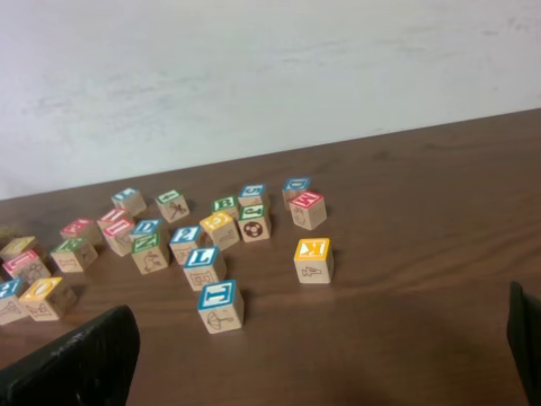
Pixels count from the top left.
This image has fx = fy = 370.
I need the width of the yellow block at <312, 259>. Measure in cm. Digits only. 3.5
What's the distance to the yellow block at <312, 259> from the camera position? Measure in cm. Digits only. 33.0
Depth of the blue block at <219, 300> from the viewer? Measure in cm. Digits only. 30.3
